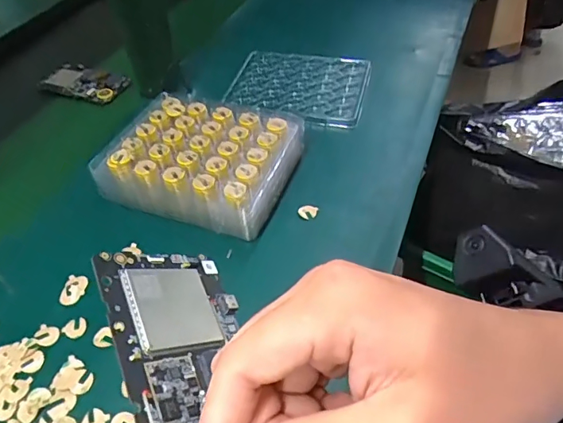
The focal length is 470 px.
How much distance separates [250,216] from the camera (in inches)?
16.34

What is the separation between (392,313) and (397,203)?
0.31 meters

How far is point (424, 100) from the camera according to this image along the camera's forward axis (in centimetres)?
57.3

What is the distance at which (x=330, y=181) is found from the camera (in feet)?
1.59

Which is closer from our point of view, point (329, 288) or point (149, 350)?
point (329, 288)

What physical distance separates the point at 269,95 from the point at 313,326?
46.2 centimetres

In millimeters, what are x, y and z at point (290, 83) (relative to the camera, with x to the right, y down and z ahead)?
(12, -163, 599)

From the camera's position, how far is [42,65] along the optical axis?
2.410ft

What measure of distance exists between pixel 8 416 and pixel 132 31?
0.38m

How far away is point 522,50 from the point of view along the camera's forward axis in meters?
2.04

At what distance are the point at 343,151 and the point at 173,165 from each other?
0.19 m

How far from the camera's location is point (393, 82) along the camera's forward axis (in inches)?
23.62

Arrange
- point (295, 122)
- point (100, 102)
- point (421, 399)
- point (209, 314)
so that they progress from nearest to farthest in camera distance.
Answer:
point (421, 399) → point (209, 314) → point (295, 122) → point (100, 102)

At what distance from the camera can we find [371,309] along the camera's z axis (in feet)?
0.52

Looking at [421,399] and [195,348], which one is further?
[195,348]

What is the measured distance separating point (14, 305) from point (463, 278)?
0.35 m

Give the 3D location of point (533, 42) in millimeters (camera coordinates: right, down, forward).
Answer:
(1076, -723, 2014)

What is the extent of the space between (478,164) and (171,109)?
1.147 ft

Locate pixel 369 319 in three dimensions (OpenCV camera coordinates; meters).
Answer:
(0.029, 0.036, 0.157)

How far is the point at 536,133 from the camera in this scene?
0.60 metres

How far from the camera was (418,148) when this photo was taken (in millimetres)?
514

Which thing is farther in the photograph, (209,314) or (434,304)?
(209,314)

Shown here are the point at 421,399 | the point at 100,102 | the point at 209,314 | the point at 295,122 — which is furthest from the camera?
the point at 100,102
